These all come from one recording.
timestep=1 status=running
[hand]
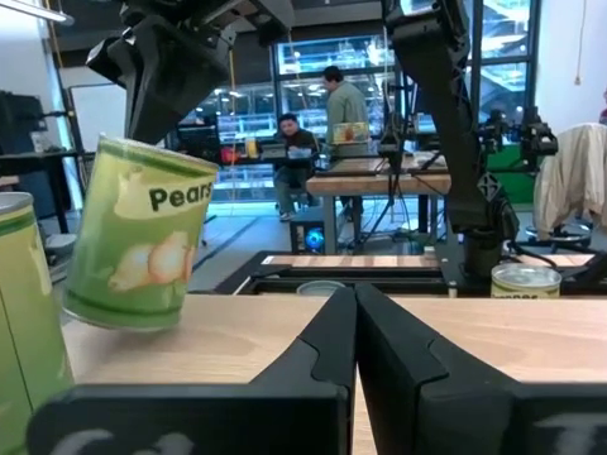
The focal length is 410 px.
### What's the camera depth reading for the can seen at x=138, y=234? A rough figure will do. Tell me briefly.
Maybe 21cm.

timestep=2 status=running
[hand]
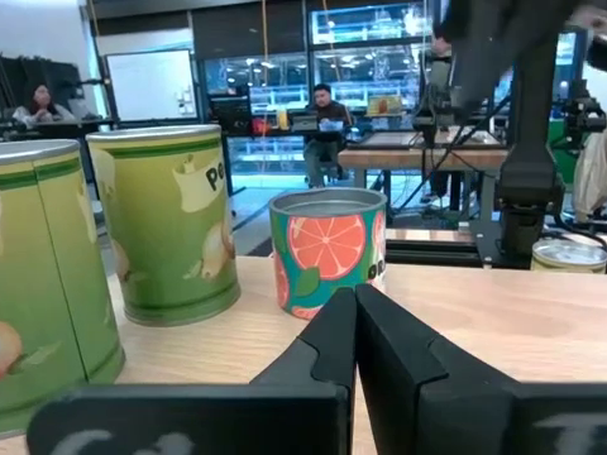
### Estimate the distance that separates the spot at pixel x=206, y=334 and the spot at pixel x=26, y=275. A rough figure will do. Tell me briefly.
Just about 9cm.

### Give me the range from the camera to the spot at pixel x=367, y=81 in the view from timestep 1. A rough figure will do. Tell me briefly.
The depth is 407cm.

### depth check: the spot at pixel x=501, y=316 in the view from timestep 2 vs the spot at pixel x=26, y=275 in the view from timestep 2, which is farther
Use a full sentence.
I'd go with the spot at pixel x=501, y=316 in the view from timestep 2.

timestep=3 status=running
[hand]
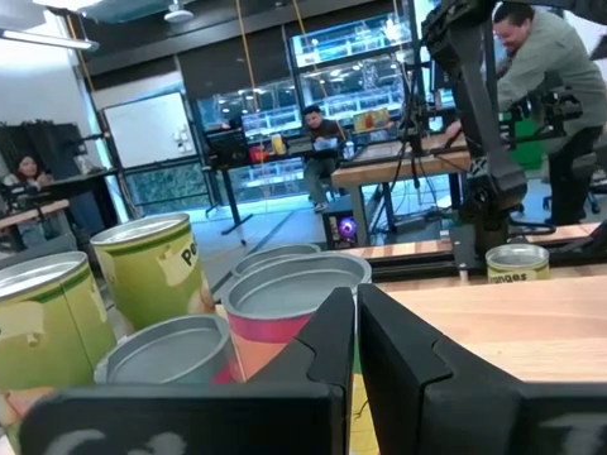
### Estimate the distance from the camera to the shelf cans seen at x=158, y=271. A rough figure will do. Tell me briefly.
It's roughly 27cm from the lens.

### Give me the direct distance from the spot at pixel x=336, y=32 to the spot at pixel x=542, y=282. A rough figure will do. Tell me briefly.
Estimated: 445cm.

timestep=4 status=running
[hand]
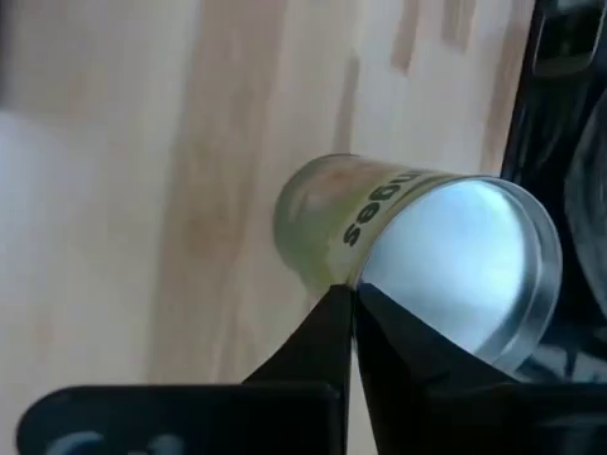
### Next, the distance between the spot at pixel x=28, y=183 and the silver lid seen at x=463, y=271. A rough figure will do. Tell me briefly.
Somewhere around 20cm.

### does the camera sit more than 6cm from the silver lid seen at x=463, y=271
yep

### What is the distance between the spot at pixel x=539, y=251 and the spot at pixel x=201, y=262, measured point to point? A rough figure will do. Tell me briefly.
Just about 17cm.

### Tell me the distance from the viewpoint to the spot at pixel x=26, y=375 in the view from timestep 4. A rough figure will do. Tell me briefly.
21cm or so.

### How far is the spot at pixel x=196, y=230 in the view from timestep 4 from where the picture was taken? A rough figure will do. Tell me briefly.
It's 23cm away.

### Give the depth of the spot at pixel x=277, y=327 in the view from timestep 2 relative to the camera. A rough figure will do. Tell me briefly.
That's 21cm.

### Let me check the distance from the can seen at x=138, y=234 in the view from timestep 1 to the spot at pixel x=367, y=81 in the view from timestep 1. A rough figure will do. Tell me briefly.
It comes to 419cm.

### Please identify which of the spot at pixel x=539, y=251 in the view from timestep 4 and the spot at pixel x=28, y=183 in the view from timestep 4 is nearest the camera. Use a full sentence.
The nearer one is the spot at pixel x=539, y=251 in the view from timestep 4.

